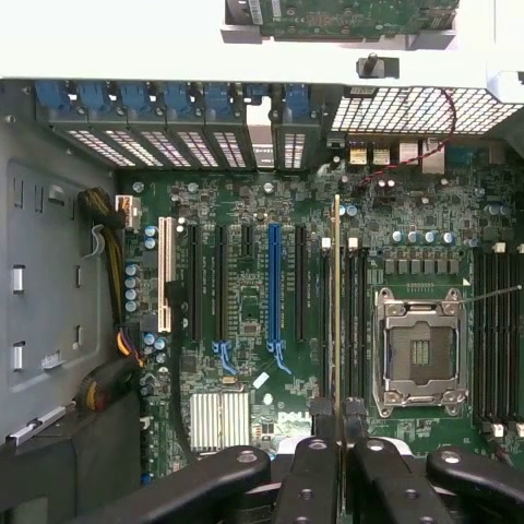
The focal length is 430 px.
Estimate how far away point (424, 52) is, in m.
0.193
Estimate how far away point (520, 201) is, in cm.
35.0
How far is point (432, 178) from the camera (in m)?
0.344
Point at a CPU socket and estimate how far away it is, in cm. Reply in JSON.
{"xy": [419, 346], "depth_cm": 34.1}
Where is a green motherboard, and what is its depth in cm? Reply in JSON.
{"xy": [254, 237], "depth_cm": 33.6}
